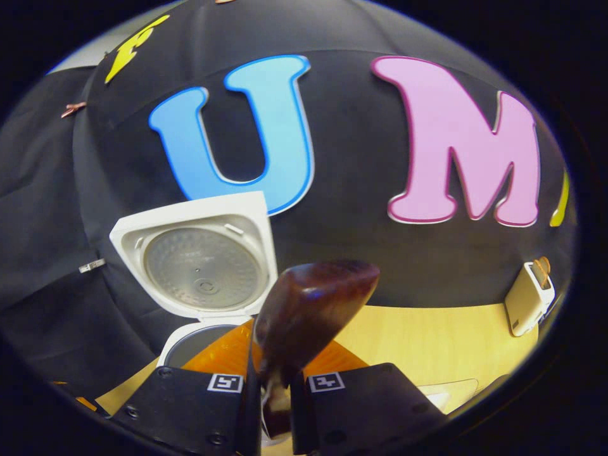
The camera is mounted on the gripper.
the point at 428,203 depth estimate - 27.6 centimetres
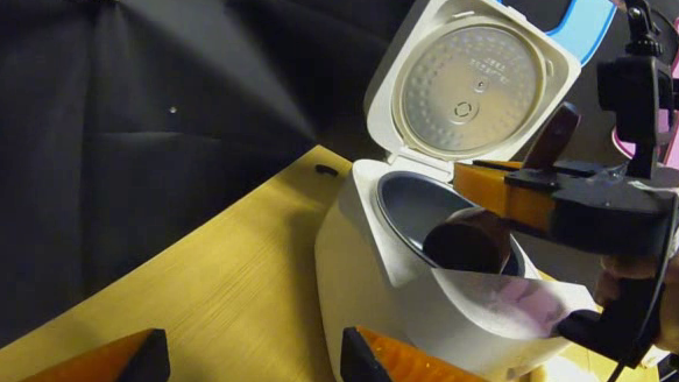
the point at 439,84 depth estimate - 41.2 centimetres
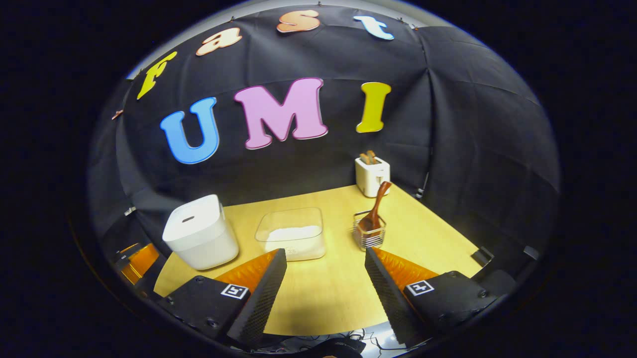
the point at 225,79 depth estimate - 41.0 centimetres
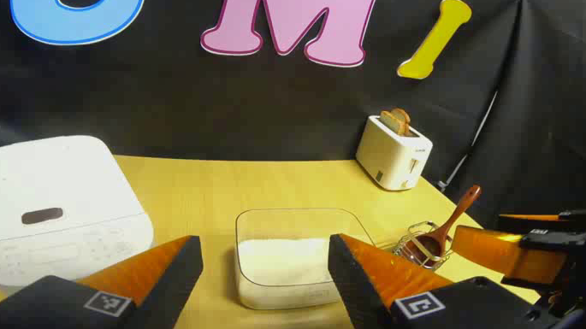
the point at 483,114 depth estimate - 66.4 centimetres
